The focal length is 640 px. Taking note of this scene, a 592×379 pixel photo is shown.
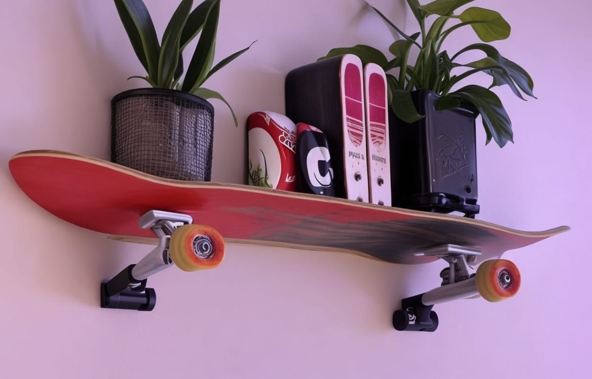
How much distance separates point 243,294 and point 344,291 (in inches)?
11.0

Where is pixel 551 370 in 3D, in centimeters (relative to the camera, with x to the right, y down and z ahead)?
(76, 54, 189)

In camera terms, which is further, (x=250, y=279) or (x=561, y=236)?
(x=561, y=236)

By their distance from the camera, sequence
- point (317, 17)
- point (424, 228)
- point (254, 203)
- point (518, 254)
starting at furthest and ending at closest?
1. point (518, 254)
2. point (317, 17)
3. point (424, 228)
4. point (254, 203)

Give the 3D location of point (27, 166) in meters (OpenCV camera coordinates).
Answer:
(-0.39, -0.03, 0.92)

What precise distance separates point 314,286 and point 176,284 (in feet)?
1.13

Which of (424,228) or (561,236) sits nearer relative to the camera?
(424,228)

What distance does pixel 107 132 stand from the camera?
119cm

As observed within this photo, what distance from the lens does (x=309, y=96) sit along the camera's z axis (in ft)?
4.59

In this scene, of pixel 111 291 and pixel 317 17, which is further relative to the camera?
pixel 317 17

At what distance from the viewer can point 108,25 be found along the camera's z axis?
1232mm

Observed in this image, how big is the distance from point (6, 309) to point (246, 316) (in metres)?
0.48

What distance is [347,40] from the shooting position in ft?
5.44

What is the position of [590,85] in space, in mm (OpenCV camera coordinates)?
(1028, -365, 2221)

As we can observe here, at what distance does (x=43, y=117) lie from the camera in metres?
1.09

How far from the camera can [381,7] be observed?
68.8 inches

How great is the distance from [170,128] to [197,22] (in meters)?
0.21

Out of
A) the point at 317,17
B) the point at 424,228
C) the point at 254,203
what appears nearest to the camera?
the point at 254,203

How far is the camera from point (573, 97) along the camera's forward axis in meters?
2.16

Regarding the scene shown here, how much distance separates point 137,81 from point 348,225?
504mm

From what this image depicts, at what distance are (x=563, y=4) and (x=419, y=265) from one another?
3.96 feet

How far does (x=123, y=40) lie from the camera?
1252mm

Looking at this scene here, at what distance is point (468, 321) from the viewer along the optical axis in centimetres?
174
